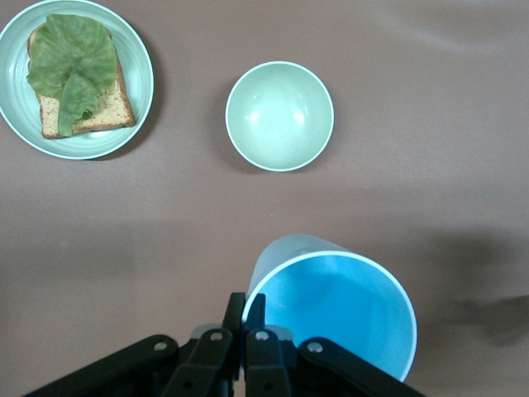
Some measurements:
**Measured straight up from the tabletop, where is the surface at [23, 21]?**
roughly 1.8 cm

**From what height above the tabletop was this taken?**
roughly 45.8 cm

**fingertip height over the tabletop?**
roughly 29.9 cm

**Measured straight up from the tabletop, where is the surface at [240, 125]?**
roughly 2.6 cm

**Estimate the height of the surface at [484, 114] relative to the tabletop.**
roughly 0.0 cm

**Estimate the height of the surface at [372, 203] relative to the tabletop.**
roughly 0.0 cm

